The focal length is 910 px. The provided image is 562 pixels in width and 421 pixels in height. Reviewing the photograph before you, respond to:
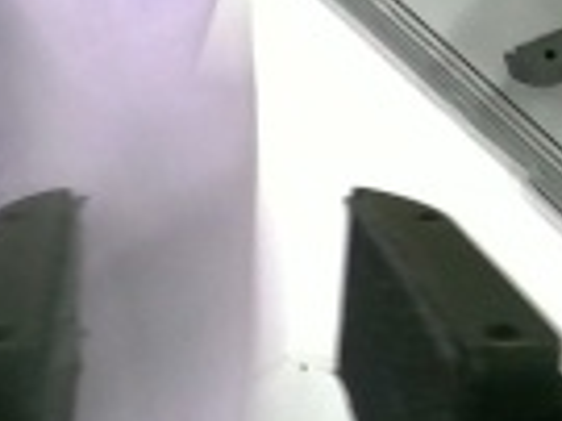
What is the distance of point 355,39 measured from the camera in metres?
0.274

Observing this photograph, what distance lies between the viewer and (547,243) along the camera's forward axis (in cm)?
27.5

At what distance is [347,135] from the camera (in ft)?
0.858

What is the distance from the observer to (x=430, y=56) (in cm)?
28.1

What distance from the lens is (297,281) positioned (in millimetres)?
240

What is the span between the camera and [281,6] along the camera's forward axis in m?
0.267

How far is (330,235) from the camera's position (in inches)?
9.76

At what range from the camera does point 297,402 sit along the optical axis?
0.228m
